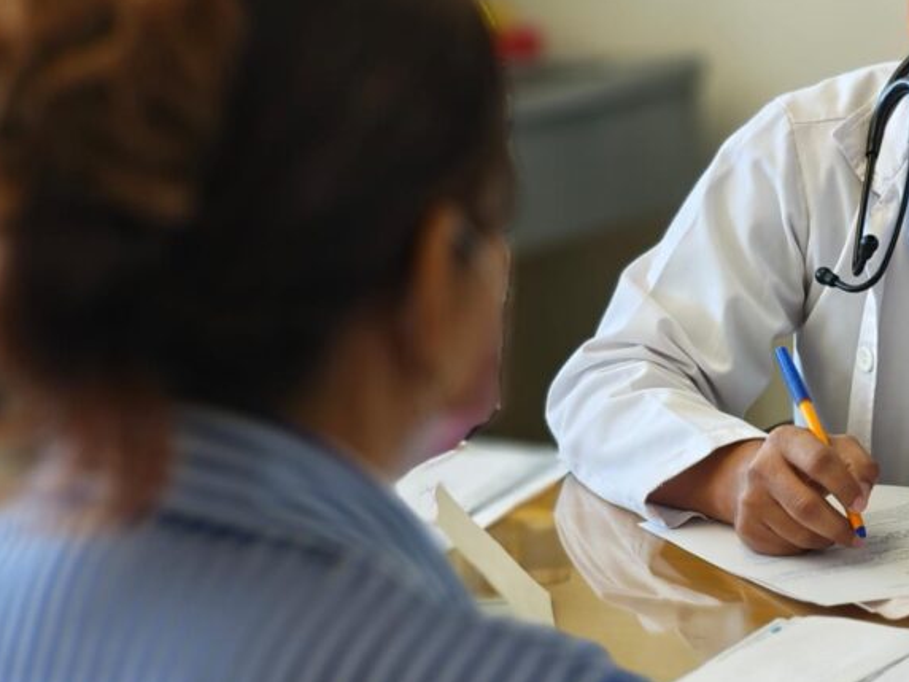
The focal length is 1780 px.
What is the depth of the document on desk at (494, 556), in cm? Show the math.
Edge pixels: (435, 504), (556, 626)
Actual size ≈ 12.7 cm
Apparent size = √((556 − 435)² + (626 − 504)²) = 172 px
Distance = focal length × actual size / apparent size = 1780 × 12.7 / 172 = 131.4 cm
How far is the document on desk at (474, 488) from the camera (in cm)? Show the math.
Edge pixels: (415, 515), (550, 447)
Actual size ≈ 14.0 cm
Apparent size = √((550 − 415)² + (515 − 447)²) = 151 px
Distance = focal length × actual size / apparent size = 1780 × 14.0 / 151 = 165.0 cm
